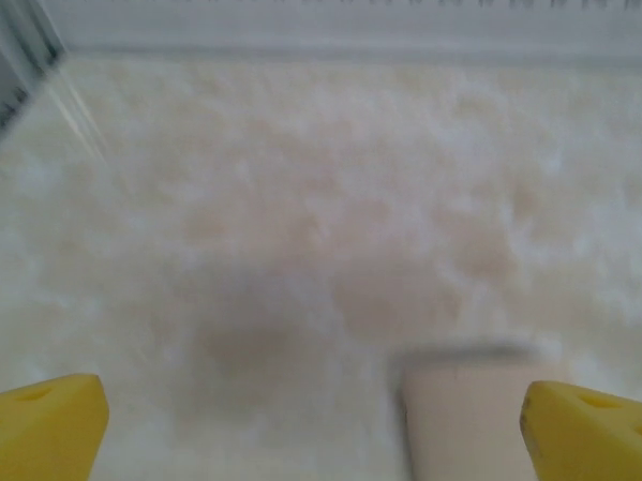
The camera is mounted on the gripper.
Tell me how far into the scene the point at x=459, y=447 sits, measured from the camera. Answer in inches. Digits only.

7.6

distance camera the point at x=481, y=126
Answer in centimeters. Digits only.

32.3

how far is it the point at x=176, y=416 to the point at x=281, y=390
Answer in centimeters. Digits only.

5.2

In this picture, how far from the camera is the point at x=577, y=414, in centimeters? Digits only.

7.7

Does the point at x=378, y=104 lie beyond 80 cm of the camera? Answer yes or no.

no

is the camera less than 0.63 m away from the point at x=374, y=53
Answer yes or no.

yes

